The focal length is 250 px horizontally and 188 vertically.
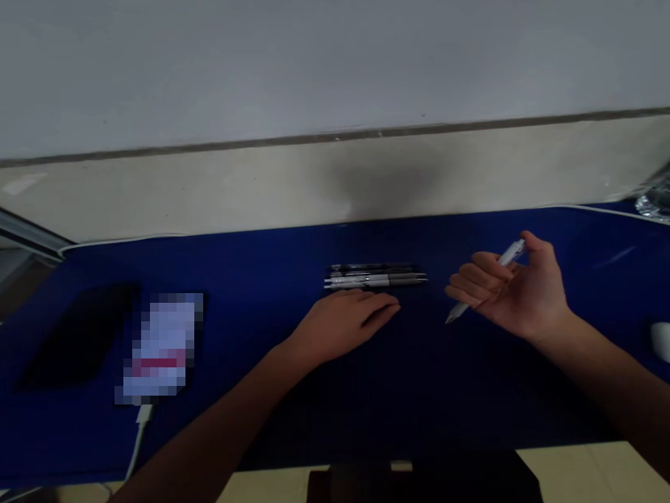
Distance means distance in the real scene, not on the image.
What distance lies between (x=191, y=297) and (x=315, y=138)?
1.081 ft

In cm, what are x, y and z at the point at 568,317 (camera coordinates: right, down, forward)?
(21.4, 8.0, 20.3)

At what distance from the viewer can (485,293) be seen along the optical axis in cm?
23.5

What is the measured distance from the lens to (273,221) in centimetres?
43.7

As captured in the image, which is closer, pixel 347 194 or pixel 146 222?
pixel 347 194

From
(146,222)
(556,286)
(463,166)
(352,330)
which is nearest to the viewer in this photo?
(556,286)

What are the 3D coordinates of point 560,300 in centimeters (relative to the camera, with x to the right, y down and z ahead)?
(20.9, 6.0, 20.7)

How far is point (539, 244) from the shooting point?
226 mm

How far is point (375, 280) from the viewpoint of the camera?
0.354m

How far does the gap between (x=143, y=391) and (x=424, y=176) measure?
1.631 feet

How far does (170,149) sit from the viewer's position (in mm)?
350

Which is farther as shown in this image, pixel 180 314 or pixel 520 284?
pixel 180 314

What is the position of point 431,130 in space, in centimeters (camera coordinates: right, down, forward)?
(12.5, -20.5, 31.0)

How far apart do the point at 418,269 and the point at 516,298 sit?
0.141m

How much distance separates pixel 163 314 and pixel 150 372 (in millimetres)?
95

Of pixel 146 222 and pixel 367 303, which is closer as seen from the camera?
pixel 367 303

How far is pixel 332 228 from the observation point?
441 millimetres

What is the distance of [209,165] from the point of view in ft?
1.189

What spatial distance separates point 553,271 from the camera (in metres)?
0.214

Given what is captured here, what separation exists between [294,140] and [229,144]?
0.082m

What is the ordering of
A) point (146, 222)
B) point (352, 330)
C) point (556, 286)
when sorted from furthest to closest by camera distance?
point (146, 222)
point (352, 330)
point (556, 286)

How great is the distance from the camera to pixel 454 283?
0.254 meters

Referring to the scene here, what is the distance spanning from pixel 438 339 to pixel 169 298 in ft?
1.214
